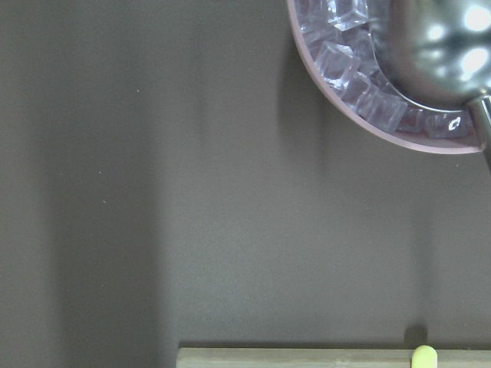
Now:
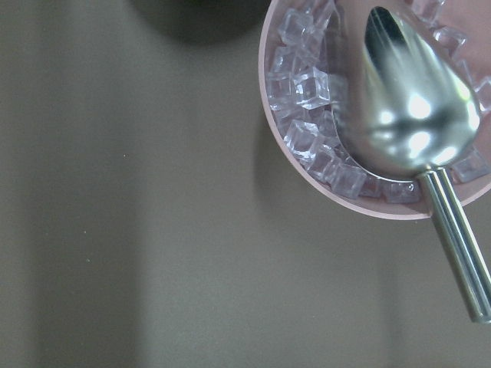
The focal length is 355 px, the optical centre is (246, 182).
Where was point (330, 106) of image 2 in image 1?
[367, 24]
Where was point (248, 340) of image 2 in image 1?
[270, 286]
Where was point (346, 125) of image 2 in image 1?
[386, 45]
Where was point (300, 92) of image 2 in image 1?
[332, 10]
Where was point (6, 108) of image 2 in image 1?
[11, 39]
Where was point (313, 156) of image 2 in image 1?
[346, 83]
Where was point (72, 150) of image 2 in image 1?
[82, 85]
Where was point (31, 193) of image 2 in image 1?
[42, 131]
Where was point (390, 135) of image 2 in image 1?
[439, 53]
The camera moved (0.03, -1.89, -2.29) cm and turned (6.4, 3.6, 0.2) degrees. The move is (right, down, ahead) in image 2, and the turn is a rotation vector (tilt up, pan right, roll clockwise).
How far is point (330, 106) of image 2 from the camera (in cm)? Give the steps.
Same point in image 1: (367, 24)
Lens distortion: small
With the camera's turn undone = (367, 24) rotated by (-6.4, -3.6, -0.2) degrees = (338, 72)
Parallax in y = 72 − 106 = -34 px
Pixels from centre = 72 − 182 = -110 px
Depth = (focal length × move down − pixels from centre × move ahead) / parallax = (355 × (-1.89) − (-110) × (-2.29)) / (-34) = (-670.95 − 251.9) / (-34) = -922.85 / (-34) = 27.1 cm
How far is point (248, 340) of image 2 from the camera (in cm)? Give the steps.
Same point in image 1: (270, 286)
Lens distortion: small
With the camera's turn undone = (270, 286) rotated by (-6.4, -3.6, -0.2) degrees = (249, 330)
Parallax in y = 330 − 340 = -10 px
Pixels from centre = 330 − 182 = 148 px
Depth = (focal length × move down − pixels from centre × move ahead) / parallax = (355 × (-1.89) − 148 × (-2.29)) / (-10) = (-670.95 − (-338.92)) / (-10) = -332.03 / (-10) = 33.2 cm
